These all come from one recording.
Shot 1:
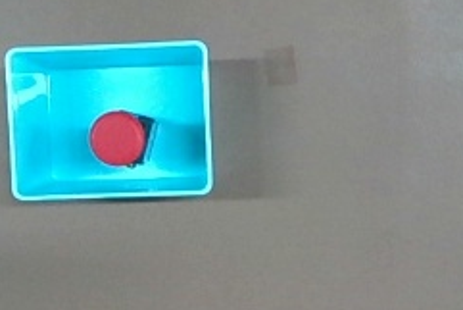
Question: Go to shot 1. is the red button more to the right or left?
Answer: left

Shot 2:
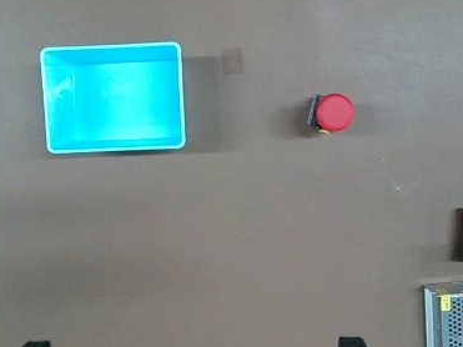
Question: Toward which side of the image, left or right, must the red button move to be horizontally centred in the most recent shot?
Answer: left

